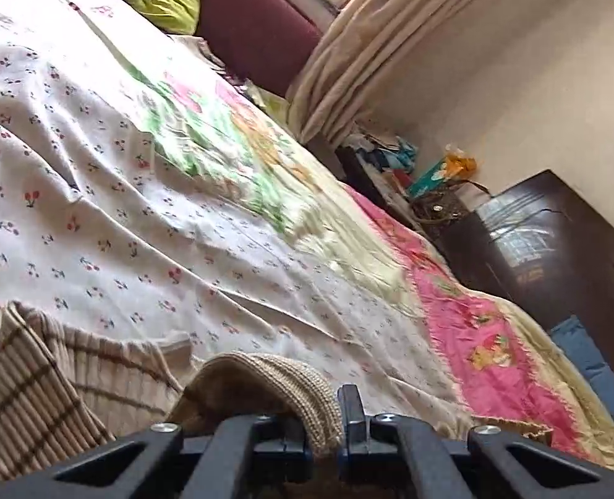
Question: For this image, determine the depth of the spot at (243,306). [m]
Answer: 0.49 m

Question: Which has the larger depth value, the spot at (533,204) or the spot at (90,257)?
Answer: the spot at (533,204)

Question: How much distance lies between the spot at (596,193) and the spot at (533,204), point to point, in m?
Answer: 0.26 m

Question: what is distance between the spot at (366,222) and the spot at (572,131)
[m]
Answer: 1.15 m

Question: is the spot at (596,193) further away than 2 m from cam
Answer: no

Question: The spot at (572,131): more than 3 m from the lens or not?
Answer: no

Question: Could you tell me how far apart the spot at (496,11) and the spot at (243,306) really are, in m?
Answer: 2.38 m

